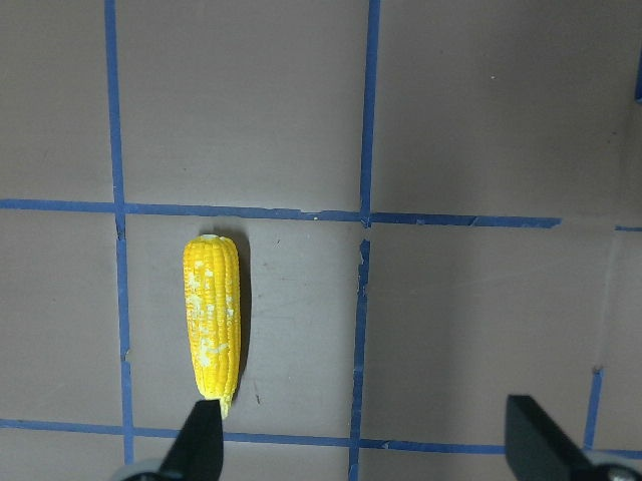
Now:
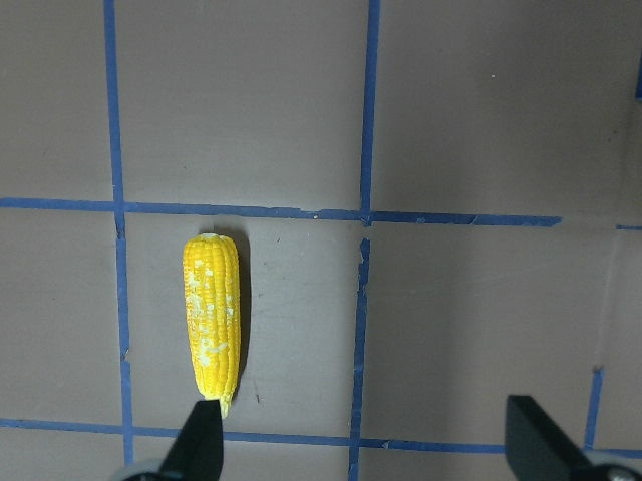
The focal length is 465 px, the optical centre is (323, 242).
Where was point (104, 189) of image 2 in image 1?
[105, 191]
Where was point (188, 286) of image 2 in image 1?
moved
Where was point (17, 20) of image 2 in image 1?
[31, 43]
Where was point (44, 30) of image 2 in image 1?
[54, 53]
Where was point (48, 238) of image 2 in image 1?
[48, 236]
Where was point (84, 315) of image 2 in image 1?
[77, 306]
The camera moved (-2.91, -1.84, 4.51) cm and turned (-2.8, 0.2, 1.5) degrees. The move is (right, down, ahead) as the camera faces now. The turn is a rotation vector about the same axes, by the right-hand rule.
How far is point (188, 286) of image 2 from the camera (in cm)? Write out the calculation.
In image 1: it moved, so can't triangulate
Depth by eye ≈ 38.0 cm
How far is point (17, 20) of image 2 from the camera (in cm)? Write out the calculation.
In image 1: (31, 43)
Lens distortion: small
Corrected for the turn = (31, 43) rotated by (2.8, -0.2, -1.5) degrees = (17, 23)
Parallax in y = 23 − 20 = 3 px, too small to triangulate
Depth by eye ≈ 37.2 cm
